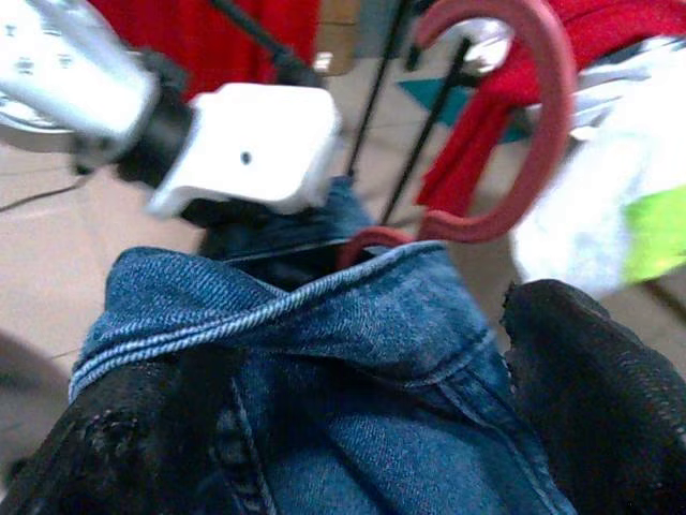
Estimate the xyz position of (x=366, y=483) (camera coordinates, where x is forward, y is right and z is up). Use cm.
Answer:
(12.2, 0.7, -6.7)

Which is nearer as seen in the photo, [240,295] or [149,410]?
[149,410]

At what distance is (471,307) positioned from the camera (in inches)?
5.43

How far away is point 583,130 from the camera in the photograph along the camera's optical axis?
38.2 centimetres

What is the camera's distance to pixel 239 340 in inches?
3.13

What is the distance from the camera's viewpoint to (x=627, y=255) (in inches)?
11.47

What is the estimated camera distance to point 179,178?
0.176 m

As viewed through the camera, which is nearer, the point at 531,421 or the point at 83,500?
the point at 83,500

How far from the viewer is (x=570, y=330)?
0.076 meters

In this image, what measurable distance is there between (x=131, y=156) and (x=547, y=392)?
171mm

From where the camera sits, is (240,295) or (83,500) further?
(240,295)

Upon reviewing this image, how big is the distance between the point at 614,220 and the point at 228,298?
0.311 m

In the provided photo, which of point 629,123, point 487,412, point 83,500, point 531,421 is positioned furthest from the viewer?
point 629,123

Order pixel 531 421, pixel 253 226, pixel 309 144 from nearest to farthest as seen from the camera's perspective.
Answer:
pixel 531 421 < pixel 309 144 < pixel 253 226

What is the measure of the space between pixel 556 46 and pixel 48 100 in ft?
0.540

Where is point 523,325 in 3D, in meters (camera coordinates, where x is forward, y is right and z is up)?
(0.091, 0.039, -0.016)

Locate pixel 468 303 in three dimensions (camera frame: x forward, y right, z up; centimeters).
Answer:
(13.9, 4.2, -1.7)

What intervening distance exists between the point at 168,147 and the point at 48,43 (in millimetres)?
51

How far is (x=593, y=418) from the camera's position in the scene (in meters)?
0.066

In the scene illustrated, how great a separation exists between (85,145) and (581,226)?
32.9 cm

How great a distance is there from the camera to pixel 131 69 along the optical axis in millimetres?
170

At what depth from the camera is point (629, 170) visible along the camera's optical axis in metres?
0.309

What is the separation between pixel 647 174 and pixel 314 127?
262 millimetres
